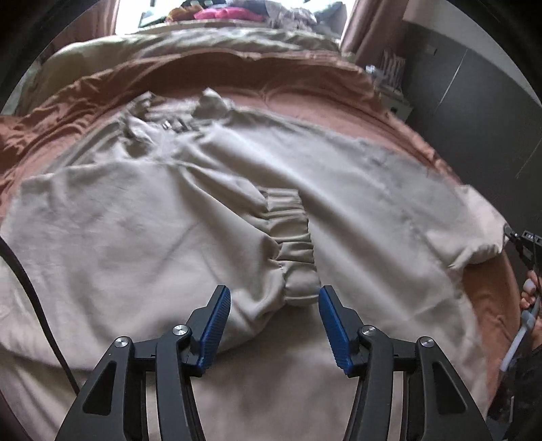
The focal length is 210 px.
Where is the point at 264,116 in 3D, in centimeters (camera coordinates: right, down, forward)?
(-0.9, -19.6, 30.7)

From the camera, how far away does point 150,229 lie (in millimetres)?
158

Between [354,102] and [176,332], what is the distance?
599 mm

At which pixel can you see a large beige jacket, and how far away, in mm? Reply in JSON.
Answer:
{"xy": [356, 189], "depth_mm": 241}

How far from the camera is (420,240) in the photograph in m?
0.213

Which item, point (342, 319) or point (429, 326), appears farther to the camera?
point (429, 326)

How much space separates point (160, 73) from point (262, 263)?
502 millimetres

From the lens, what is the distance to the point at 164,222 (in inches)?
6.50

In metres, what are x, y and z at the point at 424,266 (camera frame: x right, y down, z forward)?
(0.173, 0.036, 0.187)

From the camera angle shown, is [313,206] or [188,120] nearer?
[313,206]

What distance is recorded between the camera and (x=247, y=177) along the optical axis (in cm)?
21.6

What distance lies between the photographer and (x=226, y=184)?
0.183m

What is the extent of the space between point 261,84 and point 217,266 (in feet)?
1.528

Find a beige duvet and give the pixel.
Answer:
(190, 44)

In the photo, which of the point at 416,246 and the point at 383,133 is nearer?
the point at 416,246

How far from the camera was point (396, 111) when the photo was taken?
1025mm

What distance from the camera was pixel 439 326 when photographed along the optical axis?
0.479 ft

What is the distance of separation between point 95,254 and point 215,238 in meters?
0.113

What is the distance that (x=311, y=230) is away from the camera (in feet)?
0.622

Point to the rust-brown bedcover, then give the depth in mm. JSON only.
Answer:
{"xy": [236, 78], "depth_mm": 392}
